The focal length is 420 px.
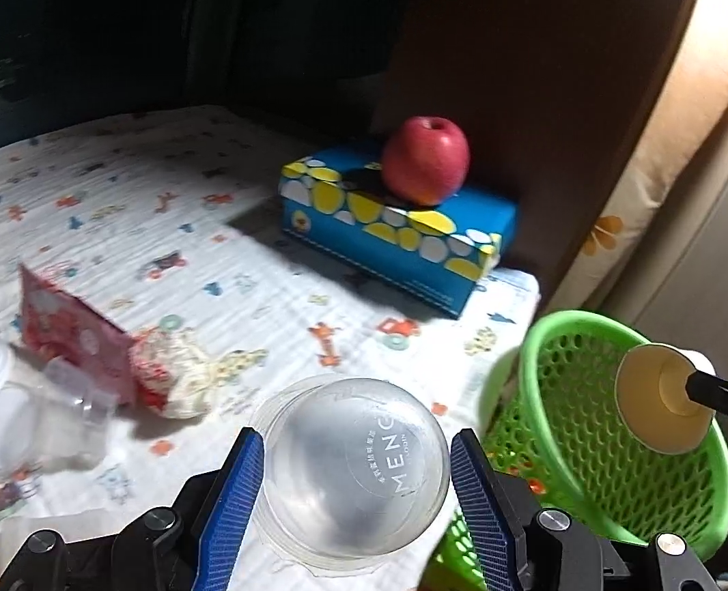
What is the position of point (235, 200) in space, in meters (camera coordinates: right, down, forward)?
(-0.160, -0.121, 0.503)

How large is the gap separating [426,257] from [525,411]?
168mm

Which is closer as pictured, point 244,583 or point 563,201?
point 244,583

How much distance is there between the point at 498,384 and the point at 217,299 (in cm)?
25.9

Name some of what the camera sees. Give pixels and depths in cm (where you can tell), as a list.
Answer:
- pink packet [72, 330]: 24.0 cm
- red apple [427, 160]: 35.7 cm
- clear plastic dome lid [355, 470]
- cup [662, 398]: 22.0 cm
- basket [574, 381]: 42.5 cm
- blue tissue box [396, 228]: 38.2 cm

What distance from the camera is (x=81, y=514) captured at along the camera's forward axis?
7.39 inches

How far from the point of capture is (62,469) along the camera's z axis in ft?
0.672

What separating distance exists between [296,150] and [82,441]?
22.31 inches

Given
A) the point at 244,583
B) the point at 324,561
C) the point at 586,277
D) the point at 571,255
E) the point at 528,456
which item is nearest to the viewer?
the point at 324,561

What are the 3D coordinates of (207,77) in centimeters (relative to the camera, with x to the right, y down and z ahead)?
(-32.1, -46.1, 75.1)

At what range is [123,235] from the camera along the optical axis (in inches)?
15.89

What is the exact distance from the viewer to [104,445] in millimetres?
229

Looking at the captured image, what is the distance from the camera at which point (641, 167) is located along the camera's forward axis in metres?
0.605

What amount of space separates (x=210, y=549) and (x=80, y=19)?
2.510 ft

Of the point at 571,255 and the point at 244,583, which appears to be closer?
the point at 244,583

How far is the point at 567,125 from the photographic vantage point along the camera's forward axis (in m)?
0.403

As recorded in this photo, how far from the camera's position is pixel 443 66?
0.445 m

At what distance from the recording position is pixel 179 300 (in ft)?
1.145
